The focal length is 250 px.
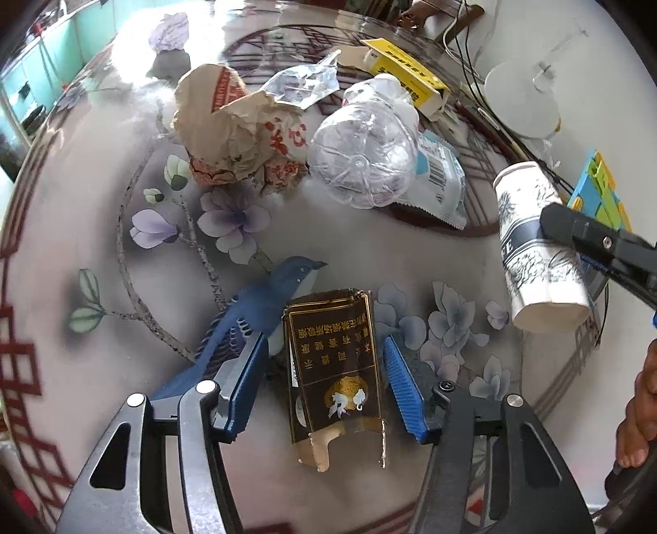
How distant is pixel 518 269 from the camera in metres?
0.10

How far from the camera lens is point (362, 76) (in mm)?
235

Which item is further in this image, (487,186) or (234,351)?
(487,186)

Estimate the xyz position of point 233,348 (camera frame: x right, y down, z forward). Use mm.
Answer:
(-46, 41, 120)

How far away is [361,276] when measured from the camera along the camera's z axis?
15.2 cm

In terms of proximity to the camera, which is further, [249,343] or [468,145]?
[468,145]

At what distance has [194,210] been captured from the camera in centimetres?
13.5

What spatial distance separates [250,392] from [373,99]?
16.2 centimetres

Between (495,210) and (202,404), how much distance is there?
296 millimetres

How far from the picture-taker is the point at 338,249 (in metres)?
0.15

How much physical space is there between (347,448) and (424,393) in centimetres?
7.6

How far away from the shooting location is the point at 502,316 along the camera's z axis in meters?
0.18

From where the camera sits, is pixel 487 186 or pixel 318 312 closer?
pixel 318 312

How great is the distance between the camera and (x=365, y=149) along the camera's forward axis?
0.398 feet

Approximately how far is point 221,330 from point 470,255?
0.19m

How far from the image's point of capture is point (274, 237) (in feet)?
0.47

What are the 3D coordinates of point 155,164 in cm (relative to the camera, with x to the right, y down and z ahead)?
(-11.7, -7.3, 13.5)
